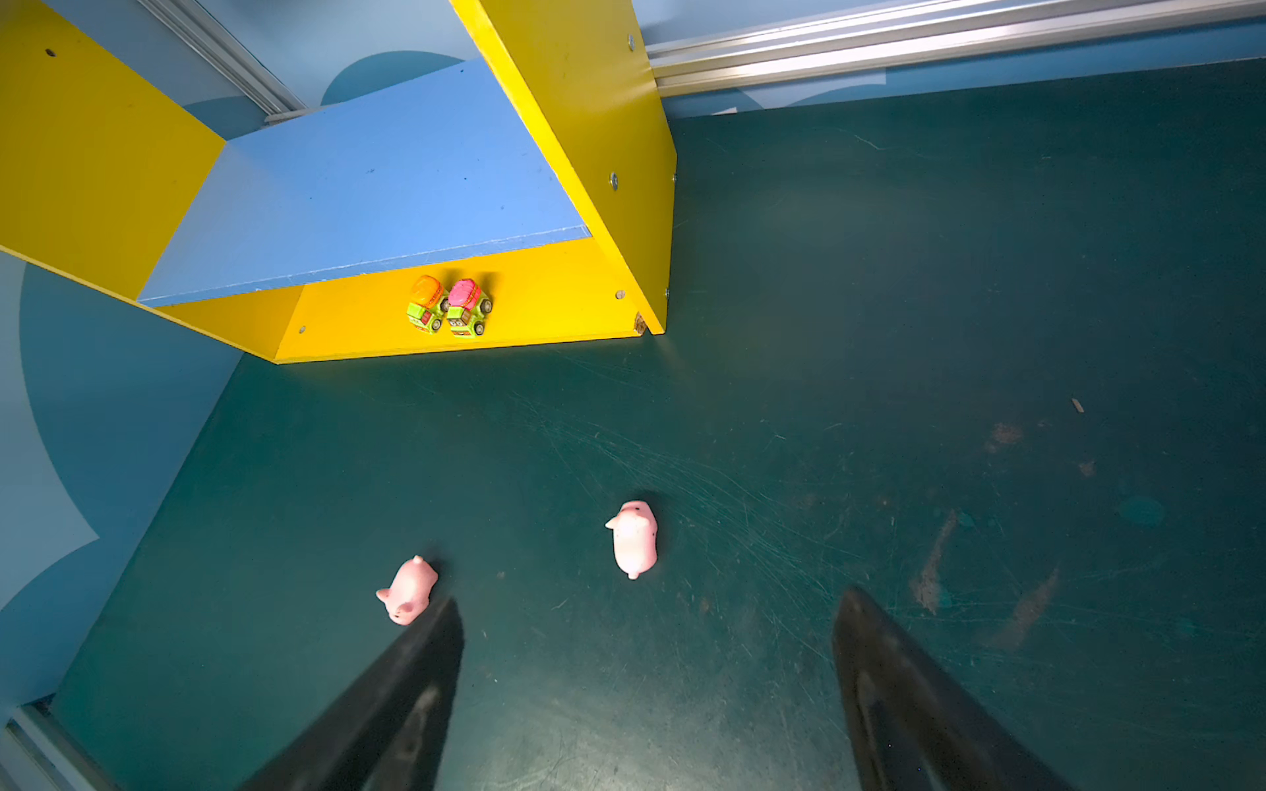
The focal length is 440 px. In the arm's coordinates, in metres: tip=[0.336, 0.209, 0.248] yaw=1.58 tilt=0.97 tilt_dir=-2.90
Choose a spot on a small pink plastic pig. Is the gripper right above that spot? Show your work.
Small pink plastic pig: at (406, 597)
Going straight down, the gripper lands at: (746, 607)
Gap right in the picture ≈ -0.262 m
Gap up in the picture ≈ 0.007 m
Picture right, in the arm's axes = (cos(yaw), sin(yaw)) = (cos(1.58), sin(1.58)) = (-0.009, 1.000)
Picture up, in the arm's axes = (-sin(yaw), cos(yaw)) = (-1.000, -0.009)
Move = gap right × picture right + gap up × picture up = -0.262 × (-0.009, 1.000) + 0.007 × (-1.000, -0.009) = (-0.005, -0.262) m
Goal = tip + move = (0.336, 0.209) + (-0.005, -0.262) = (0.331, -0.053) m
Distance to move = √((-0.005)² + (-0.262)²) = 0.262 m
Lined up (within 0.02 m)? 0.262 ≥ 0.02, so no
